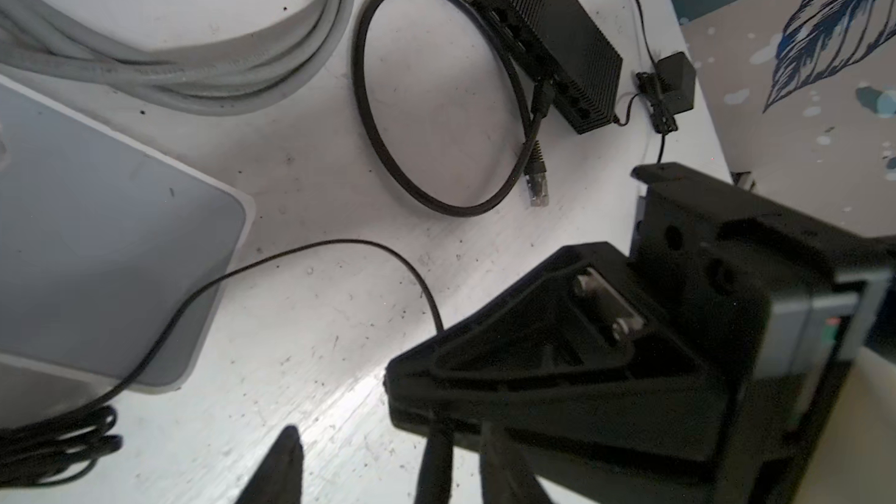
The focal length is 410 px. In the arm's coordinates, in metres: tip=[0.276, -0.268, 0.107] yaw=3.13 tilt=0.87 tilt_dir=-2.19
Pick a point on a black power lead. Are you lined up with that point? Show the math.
Black power lead: pixel (11, 463)
Spot straight below the gripper: (255, 382)
Gap right in the picture ≈ -0.073 m
Gap up in the picture ≈ -0.013 m
Picture right, in the arm's axes = (cos(yaw), sin(yaw)) = (cos(3.13), sin(3.13)) = (-1.000, 0.012)
Picture up, in the arm's axes = (-sin(yaw), cos(yaw)) = (-0.012, -1.000)
Move = gap right × picture right + gap up × picture up = -0.073 × (-1.000, 0.012) + (-0.013) × (-0.012, -1.000) = (0.073, 0.012) m
Target = tip + move = (0.276, -0.268) + (0.073, 0.012) = (0.349, -0.256) m
Length of the move = √(0.073² + 0.012²) = 0.074 m
Lined up (within 0.02 m)? 0.074 ≥ 0.02, so no
